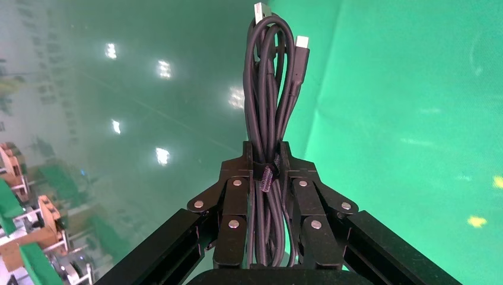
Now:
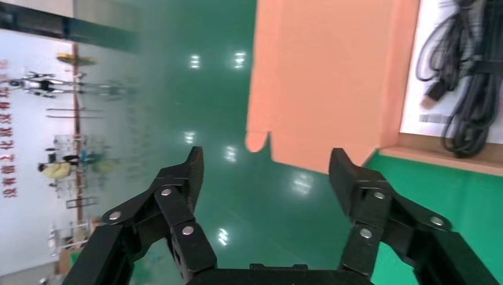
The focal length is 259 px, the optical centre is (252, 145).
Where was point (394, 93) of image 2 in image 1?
out of view
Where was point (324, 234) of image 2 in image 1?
[232, 56]
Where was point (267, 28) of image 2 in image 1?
out of view
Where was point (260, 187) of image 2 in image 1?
[171, 24]
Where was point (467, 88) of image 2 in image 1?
out of view
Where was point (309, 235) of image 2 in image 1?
[219, 61]
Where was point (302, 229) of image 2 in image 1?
[212, 58]
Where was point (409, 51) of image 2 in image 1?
out of view
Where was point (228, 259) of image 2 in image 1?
[147, 115]
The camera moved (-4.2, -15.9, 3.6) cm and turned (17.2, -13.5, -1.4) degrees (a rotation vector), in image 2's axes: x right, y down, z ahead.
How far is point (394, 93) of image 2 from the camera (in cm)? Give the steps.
Match in image 1: out of view, so can't triangulate
Depth by eye ≈ 32.1 cm
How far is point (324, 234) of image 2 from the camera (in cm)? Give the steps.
Match in image 1: (232, 56)
Lens distortion: small
Without the rotation = (232, 56) rotated by (-17.2, 13.5, 1.4) degrees = (294, 137)
Parallax in y = 137 - 234 = -97 px
Pixels from centre = 137 - 145 = -8 px
Depth = (focal length × move down - pixels from centre × move ahead) / parallax = (259 × (-15.9) - (-8) × 3.6) / (-97) = (-4118.1 - (-28.8)) / (-97) = -4089.3 / (-97) = 42.2 cm
